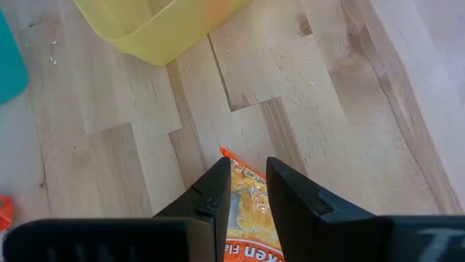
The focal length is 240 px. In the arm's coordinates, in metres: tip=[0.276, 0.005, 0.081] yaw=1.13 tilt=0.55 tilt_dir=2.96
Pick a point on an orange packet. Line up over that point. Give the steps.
Orange packet: at (251, 207)
Spot straight below the gripper: (259, 171)
Offset right in the image ≈ -0.006 m
Offset up in the image ≈ -0.023 m
Image right, in the arm's axes = (cos(yaw), sin(yaw)) = (cos(1.13), sin(1.13)) = (0.427, 0.904)
Image up, in the arm's axes = (-sin(yaw), cos(yaw)) = (-0.904, 0.427)
Move = offset right * image right + offset up * image up = -0.006 * (0.427, 0.904) + (-0.023) * (-0.904, 0.427) = (0.018, -0.015) m
Goal = tip + move = (0.276, 0.005) + (0.018, -0.015) = (0.294, -0.010) m
Distance to move = sqrt(0.018^2 + (-0.015)^2) = 0.023 m
Lined up already (within 0.02 m)? 0.023 >= 0.02, so no
